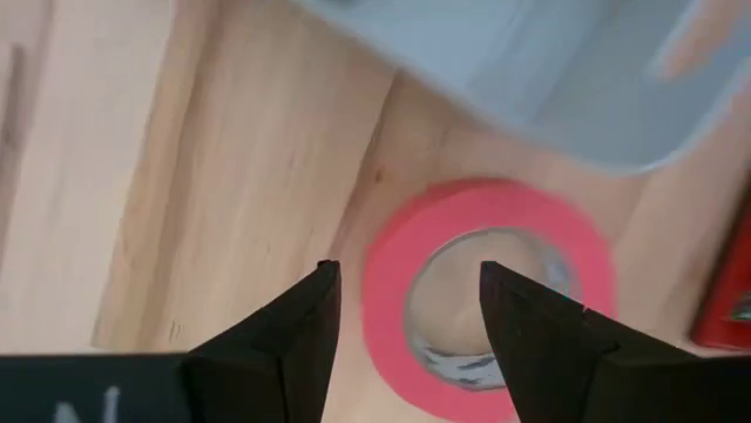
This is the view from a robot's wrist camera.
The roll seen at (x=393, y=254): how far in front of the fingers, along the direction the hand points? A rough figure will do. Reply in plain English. Estimated 45 mm.
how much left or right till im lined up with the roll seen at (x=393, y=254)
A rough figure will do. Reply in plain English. 4 mm to the left.
